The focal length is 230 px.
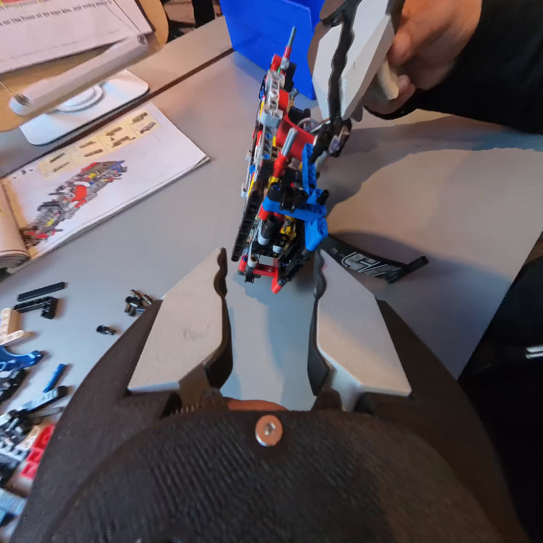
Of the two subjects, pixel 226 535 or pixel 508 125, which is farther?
pixel 508 125

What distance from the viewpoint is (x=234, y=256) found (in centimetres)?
19.1

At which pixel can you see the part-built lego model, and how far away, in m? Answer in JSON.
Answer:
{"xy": [276, 182], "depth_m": 0.133}

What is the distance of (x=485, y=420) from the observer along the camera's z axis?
15.6cm

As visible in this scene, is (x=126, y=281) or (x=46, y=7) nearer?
(x=126, y=281)

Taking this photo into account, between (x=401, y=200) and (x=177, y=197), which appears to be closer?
(x=401, y=200)

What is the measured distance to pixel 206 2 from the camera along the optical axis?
171.1cm

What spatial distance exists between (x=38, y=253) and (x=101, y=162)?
0.157 meters

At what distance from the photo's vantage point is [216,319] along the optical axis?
8.3cm

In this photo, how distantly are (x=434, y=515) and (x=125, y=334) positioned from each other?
0.289ft

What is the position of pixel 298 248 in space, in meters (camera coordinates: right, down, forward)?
(0.018, -0.015, 0.155)

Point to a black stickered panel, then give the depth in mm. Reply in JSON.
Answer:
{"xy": [373, 264], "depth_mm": 193}

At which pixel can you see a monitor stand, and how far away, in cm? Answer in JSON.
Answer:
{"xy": [85, 99], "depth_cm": 41.3}

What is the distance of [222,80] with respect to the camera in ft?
1.374

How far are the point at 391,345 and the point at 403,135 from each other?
33.8 centimetres

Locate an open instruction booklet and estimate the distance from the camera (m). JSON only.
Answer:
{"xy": [97, 176], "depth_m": 0.320}

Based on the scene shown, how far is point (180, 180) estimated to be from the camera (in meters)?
0.307

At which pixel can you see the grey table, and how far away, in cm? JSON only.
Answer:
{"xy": [176, 241], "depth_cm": 26.1}

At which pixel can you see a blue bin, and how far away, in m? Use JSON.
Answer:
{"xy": [270, 38], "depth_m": 0.355}

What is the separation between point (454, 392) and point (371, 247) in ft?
0.618

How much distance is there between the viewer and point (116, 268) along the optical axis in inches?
9.87

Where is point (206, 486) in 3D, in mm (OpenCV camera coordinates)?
(-12, 40, 42)

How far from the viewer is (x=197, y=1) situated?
170.0 cm
